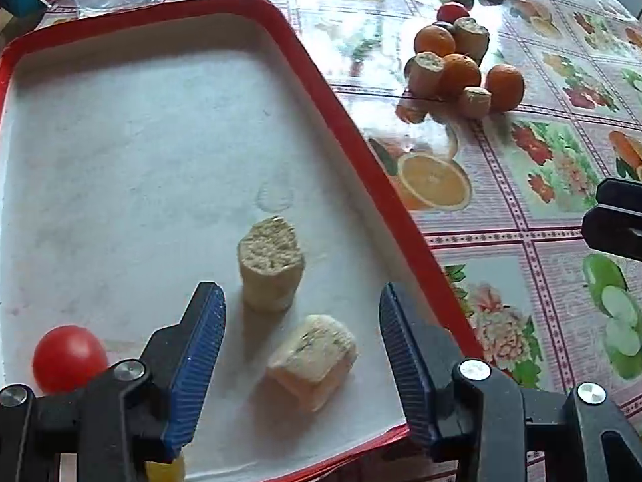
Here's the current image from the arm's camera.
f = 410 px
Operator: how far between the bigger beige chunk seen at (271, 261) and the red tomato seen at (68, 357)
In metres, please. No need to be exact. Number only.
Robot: 0.09
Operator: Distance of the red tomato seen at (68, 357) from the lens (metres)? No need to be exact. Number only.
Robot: 0.12
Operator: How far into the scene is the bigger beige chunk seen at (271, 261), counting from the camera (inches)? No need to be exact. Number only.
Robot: 6
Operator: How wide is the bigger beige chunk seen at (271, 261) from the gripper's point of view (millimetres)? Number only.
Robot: 25
